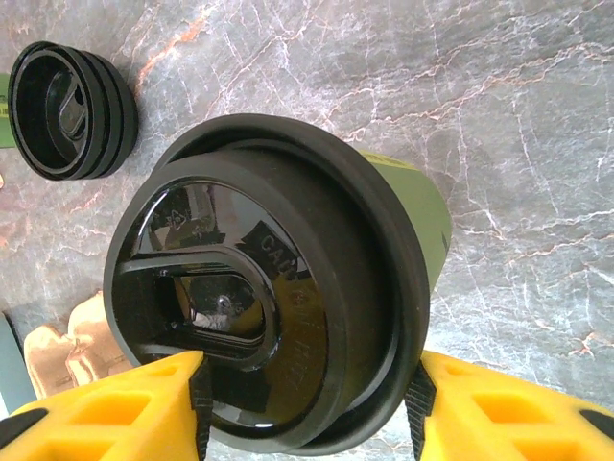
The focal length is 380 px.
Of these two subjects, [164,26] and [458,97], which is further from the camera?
[164,26]

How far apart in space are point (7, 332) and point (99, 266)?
0.243 metres

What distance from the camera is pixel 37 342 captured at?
332 millimetres

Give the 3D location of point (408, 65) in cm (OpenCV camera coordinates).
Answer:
(4.5, -7.4, 17.1)

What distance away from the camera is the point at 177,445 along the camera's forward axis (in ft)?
0.223

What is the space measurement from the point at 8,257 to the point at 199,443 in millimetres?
491

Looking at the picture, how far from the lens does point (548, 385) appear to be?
16.4 centimetres

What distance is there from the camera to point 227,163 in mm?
83

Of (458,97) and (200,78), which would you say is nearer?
(458,97)

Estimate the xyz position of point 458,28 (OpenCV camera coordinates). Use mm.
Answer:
(63, -85, 158)

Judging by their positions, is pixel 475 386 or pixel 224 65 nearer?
pixel 475 386

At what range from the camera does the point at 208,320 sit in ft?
0.332

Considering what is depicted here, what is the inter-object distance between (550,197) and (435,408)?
0.384ft

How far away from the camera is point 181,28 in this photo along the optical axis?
0.238 m

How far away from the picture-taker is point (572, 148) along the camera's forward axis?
14.5 cm

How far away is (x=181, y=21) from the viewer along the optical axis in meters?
0.237

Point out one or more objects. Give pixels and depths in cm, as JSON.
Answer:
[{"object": "round black lid", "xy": [260, 318], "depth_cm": 9.1}]

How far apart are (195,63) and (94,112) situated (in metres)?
0.071
